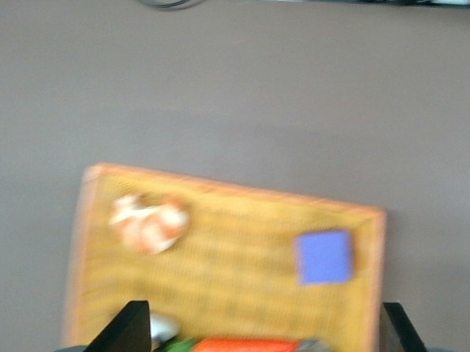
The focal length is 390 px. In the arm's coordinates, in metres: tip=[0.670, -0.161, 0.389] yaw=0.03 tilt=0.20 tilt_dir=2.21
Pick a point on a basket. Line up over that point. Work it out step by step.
Basket: at (224, 281)
Going straight down, the gripper lands at: (312, 247)
Error right in the image ≈ -0.131 m
Error up in the image ≈ -0.055 m
Image right, in the arm's axes = (cos(yaw), sin(yaw)) = (cos(0.03), sin(0.03)) = (1.000, 0.030)
Image up, in the arm's axes = (-sin(yaw), cos(yaw)) = (-0.030, 1.000)
Move = error right × image right + error up × image up = -0.131 × (1.000, 0.030) + (-0.055) × (-0.030, 1.000) = (-0.129, -0.059) m
New position = tip + move = (0.670, -0.161) + (-0.129, -0.059) = (0.541, -0.220) m
Length of the move = √((-0.129)² + (-0.059)²) = 0.142 m
Lined up before moving (within 0.02 m)? 0.142 ≥ 0.02, so no
